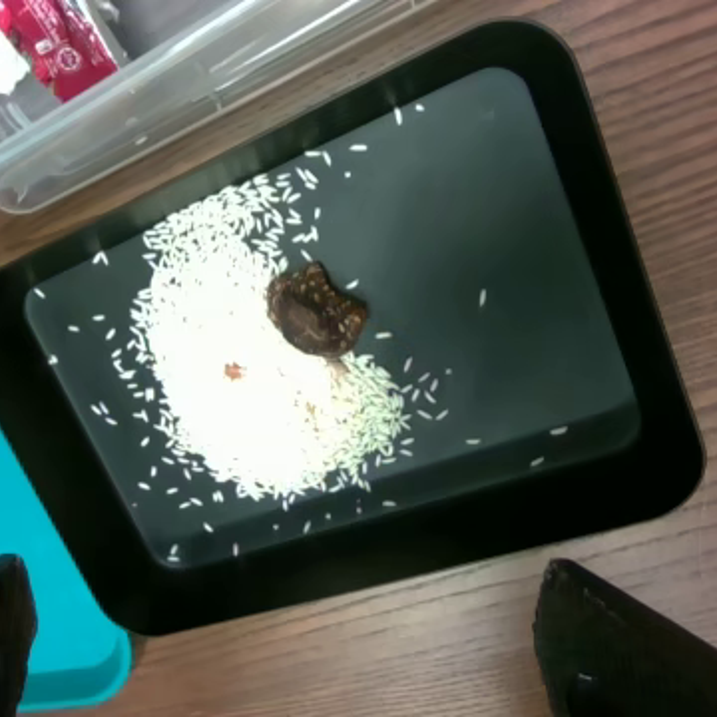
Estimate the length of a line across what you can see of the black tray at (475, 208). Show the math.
Real size ≈ 19.2 cm
Edges: (247, 143), (389, 579)
Size in the image = √((389 − 247)² + (579 − 143)²) = 459 px
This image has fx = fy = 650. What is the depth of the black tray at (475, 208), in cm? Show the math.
Depth = focal length × real size ÷ size in the image = 650 × 19.2 ÷ 459 = 27.2 cm
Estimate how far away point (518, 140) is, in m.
0.25
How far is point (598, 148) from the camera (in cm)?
20.9
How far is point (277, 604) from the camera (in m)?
0.30
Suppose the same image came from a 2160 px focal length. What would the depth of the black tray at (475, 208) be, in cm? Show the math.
Depth = focal length × real size ÷ size in the image = 2160 × 19.2 ÷ 459 = 90.4 cm
